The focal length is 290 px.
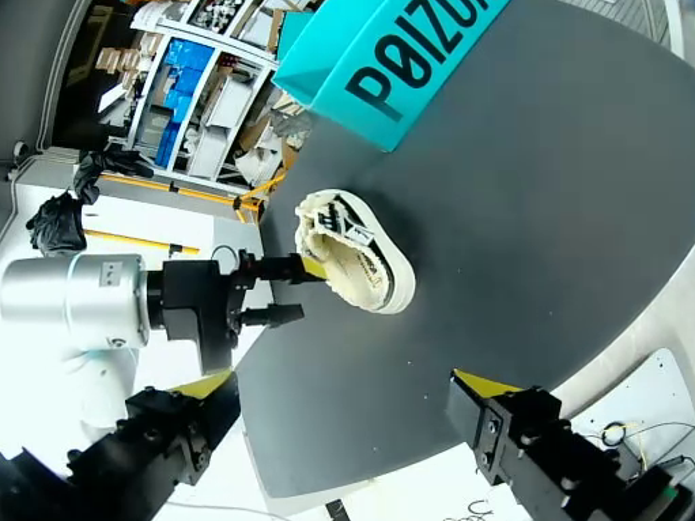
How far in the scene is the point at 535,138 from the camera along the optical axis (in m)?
0.251

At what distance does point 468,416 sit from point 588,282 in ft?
0.707

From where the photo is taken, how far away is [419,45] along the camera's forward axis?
30.2 cm

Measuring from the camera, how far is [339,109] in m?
0.343

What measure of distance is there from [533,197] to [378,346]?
0.275 m

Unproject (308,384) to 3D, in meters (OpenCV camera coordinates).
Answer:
(-0.074, 0.229, 0.494)

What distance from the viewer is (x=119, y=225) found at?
5.526 feet

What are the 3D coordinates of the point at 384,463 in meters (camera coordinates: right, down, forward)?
(0.053, 0.287, 0.331)

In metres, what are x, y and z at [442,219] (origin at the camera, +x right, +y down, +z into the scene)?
(0.117, -0.051, 0.339)

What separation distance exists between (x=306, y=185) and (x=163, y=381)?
1442 millimetres

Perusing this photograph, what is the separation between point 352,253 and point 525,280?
211 mm

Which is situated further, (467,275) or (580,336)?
(467,275)

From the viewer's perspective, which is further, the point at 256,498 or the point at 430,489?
the point at 256,498

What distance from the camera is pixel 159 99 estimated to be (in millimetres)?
1859

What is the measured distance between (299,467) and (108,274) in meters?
0.522

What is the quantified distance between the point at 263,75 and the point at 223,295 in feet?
7.261

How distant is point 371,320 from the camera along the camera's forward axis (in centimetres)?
40.2

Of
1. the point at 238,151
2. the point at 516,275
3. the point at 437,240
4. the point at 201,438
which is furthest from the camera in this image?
the point at 238,151

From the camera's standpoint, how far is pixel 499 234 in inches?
10.94

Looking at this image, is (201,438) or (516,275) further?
(516,275)

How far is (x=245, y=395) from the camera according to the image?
2.336 feet

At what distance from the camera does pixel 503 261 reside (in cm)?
27.0

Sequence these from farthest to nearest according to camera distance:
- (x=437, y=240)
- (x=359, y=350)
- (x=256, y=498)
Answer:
1. (x=256, y=498)
2. (x=359, y=350)
3. (x=437, y=240)
